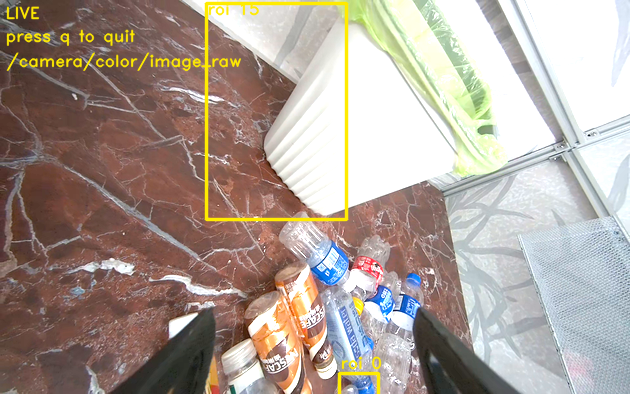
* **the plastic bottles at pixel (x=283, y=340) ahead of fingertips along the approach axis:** 11.5 cm
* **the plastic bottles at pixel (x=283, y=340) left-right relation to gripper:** left
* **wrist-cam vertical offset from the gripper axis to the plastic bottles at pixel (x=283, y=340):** down by 19.5 cm
